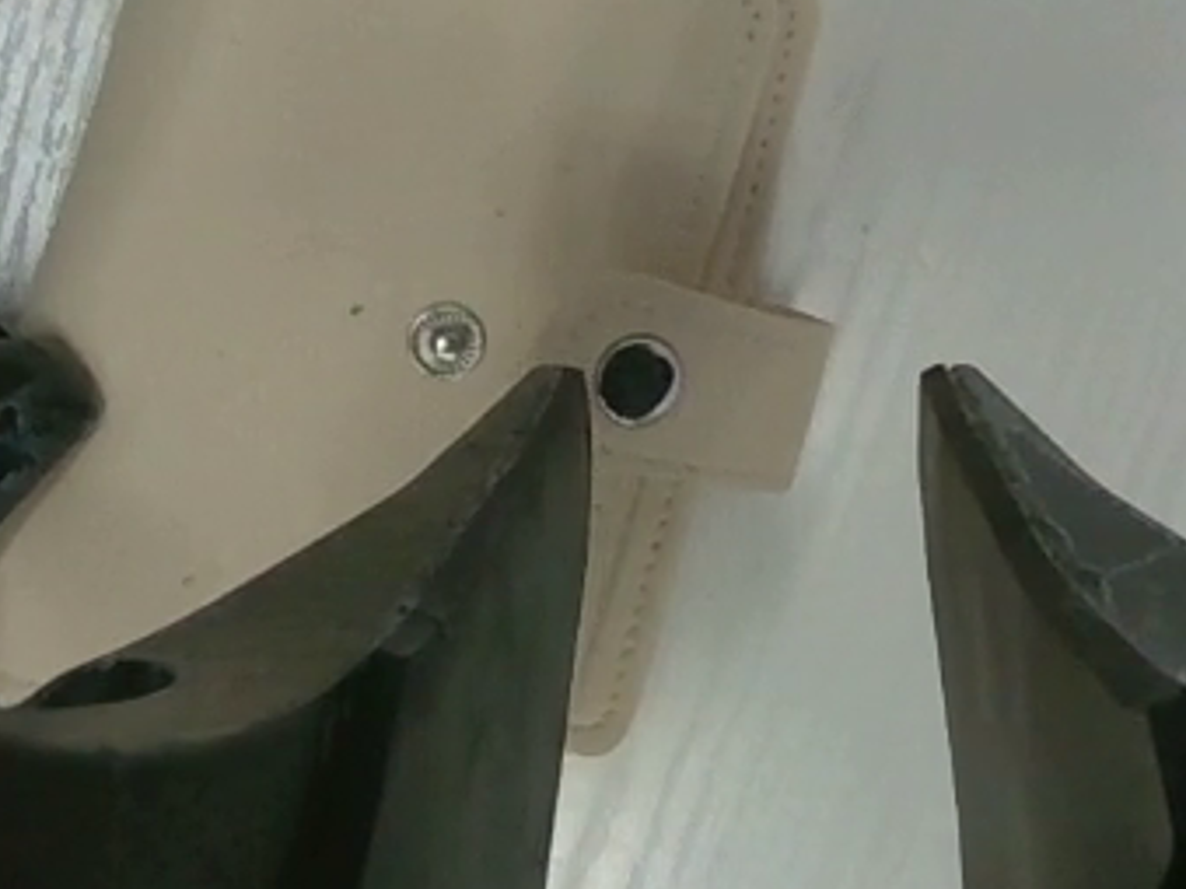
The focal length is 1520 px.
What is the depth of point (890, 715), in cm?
20.8
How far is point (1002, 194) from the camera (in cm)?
20.4
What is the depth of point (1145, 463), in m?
0.21
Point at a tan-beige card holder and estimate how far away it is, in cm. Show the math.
Location: (428, 155)
Edges: (58, 230), (794, 456)
Size in pixels = sqrt((794 - 58)^2 + (456 - 230)^2) = 770 px
Physical size: about 9.4 cm
Depth = focal length * physical size / size in pixels = 1520 * 9.4 / 770 = 18.6 cm
